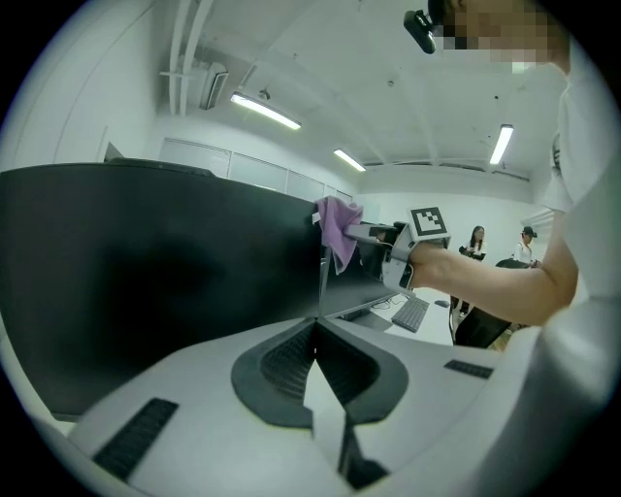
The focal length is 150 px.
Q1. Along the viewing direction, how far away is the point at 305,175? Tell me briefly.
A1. The point at 305,175 lies at roughly 331.0 cm from the camera.

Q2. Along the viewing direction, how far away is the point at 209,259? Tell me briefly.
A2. The point at 209,259 lies at roughly 15.8 cm from the camera.

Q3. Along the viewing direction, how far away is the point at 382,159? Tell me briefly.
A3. The point at 382,159 lies at roughly 373.1 cm from the camera.

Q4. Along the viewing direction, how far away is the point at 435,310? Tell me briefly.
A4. The point at 435,310 lies at roughly 70.8 cm from the camera.

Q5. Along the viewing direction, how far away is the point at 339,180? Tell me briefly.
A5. The point at 339,180 lies at roughly 413.7 cm from the camera.

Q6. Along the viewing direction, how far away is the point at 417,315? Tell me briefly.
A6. The point at 417,315 lies at roughly 62.8 cm from the camera.

